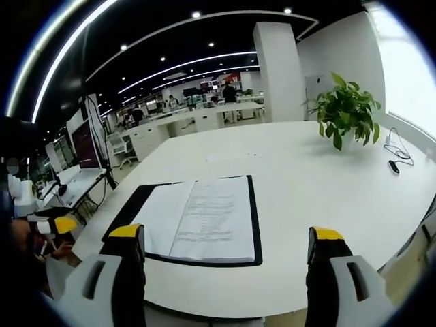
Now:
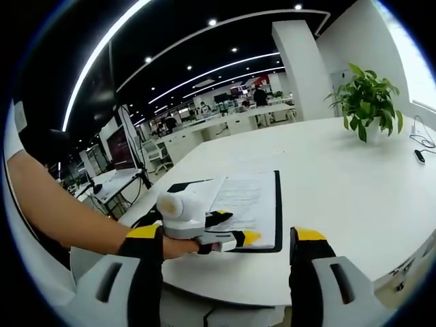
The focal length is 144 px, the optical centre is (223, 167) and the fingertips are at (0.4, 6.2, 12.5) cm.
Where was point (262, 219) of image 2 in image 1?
[239, 230]
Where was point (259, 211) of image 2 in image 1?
[235, 221]
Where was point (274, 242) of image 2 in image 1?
[253, 255]
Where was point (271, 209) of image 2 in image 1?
[247, 219]
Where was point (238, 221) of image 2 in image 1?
[213, 232]
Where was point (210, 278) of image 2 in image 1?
[192, 293]
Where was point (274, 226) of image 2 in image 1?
[251, 238]
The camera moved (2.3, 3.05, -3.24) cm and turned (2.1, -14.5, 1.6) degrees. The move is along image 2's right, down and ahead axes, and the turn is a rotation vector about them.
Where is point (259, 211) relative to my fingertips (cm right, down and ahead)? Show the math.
In image 1: (235, 221)
Lens distortion: small
Without the rotation = (235, 221) rotated by (-2.1, 14.5, -1.6) degrees = (276, 230)
Parallax in y = 230 - 211 = 19 px
Pixels from centre = 230 - 167 = 63 px
Depth = (focal length * move down - pixels from centre * move ahead) / parallax = (144 * 3.05 - 63 * (-3.24)) / 19 = (439.2 - (-204.12)) / 19 = 643.32 / 19 = 33.9 cm
Right of the camera ~ 9.0 cm
Down from the camera ~ 11.0 cm
Offset = (right, down, depth) - fingertips = (9.0, 11.0, 33.9) - (0.4, 6.2, 12.5) = (8.6, 4.8, 21.4) cm
If I closed now, would that point be between the fingertips? no
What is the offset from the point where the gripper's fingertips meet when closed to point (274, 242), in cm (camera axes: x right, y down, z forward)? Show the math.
In image 1: (253, 255)
Lens distortion: too large to triangulate
Estimated depth ~ 24.4 cm
Right of the camera ~ 9.9 cm
Down from the camera ~ 14.8 cm
Offset = (right, down, depth) - fingertips = (9.9, 14.8, 24.4) - (0.4, 6.2, 12.5) = (9.5, 8.6, 11.9) cm
If I closed now, would that point be between the fingertips? no
